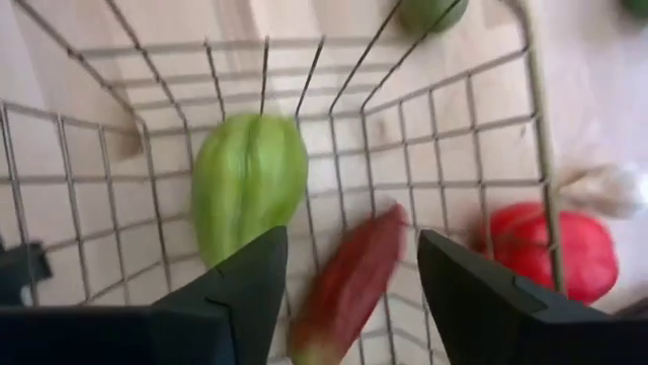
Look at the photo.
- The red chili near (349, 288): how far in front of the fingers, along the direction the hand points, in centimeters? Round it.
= 7
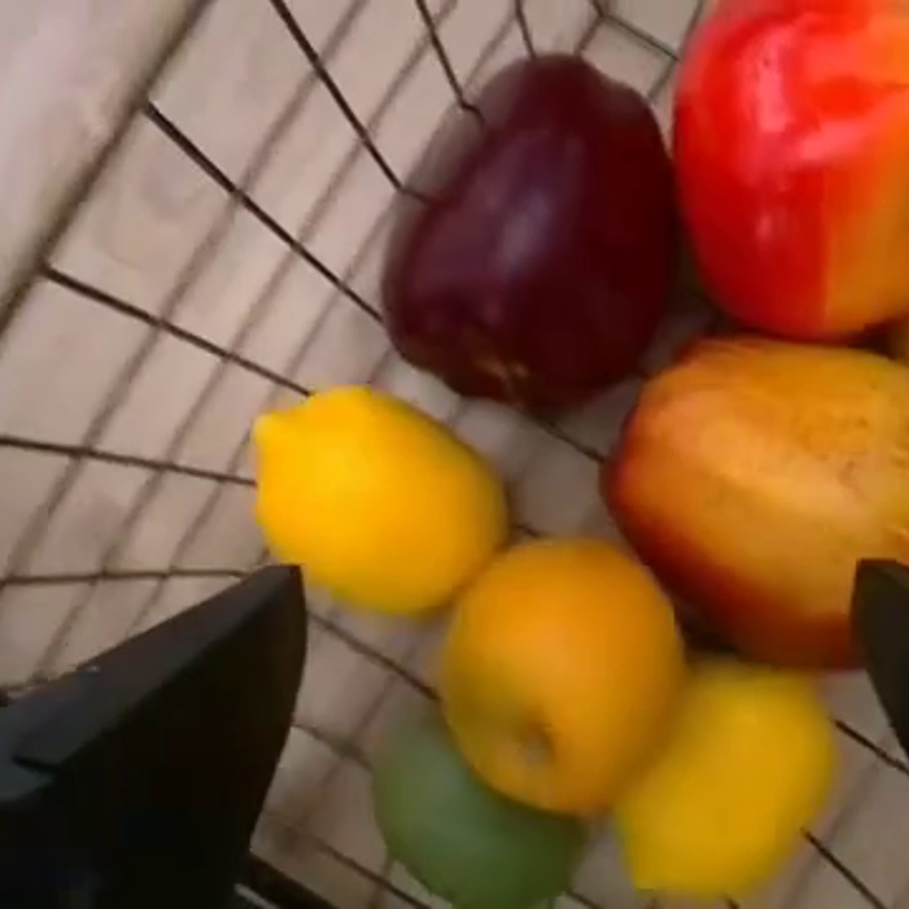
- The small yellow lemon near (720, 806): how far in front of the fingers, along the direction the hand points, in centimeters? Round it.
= 5
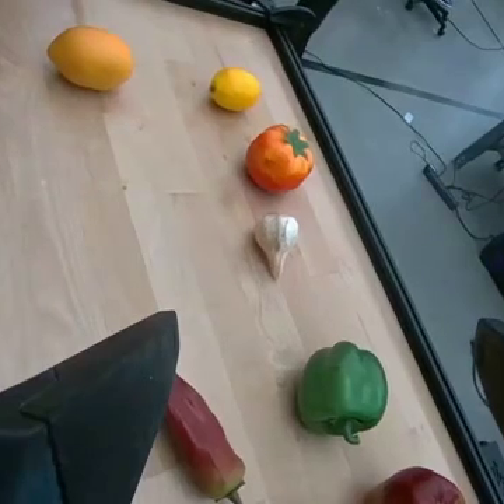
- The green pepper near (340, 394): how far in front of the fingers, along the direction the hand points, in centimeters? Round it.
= 23
